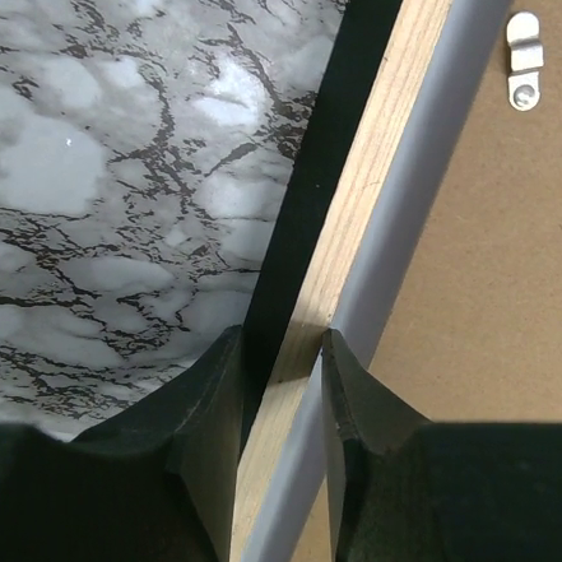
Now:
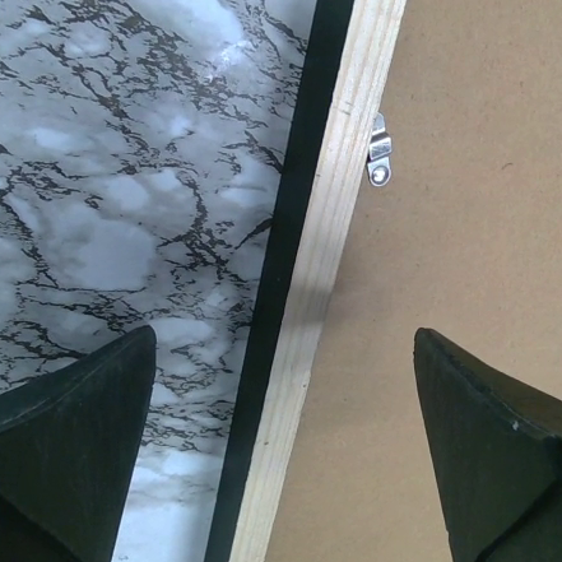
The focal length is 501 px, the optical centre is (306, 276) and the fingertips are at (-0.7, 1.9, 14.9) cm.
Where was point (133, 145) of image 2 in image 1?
[83, 17]
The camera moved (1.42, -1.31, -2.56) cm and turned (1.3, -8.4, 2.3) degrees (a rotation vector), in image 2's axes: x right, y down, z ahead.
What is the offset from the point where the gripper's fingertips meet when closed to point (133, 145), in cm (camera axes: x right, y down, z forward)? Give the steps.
Same point in image 1: (83, 17)
Lens distortion: small
Without the rotation = (83, 17) rotated by (-1.3, 8.4, -2.3) degrees = (159, 51)
Parallax in y = 51 - 145 = -94 px
Pixels from centre = 51 - 276 = -225 px
Depth = (focal length × move down - pixels from centre × move ahead) / parallax = (501 × (-1.31) - (-225) × (-2.56)) / (-94) = (-656.31 - 576) / (-94) = -1232.31 / (-94) = 13.1 cm
Right of the camera = (x - centre x) × depth / focal length = (133 - 306) × 13.1 / 501 = -4.5 cm
Down from the camera = (y - centre y) × depth / focal length = (145 - 276) × 13.1 / 501 = -3.4 cm
From the fingertips = (right, down, depth) - fingertips = (-4.5, -3.4, 13.1) - (-0.7, 1.9, 14.9) = (-3.8, -5.3, -1.8) cm
Between the fingers? no
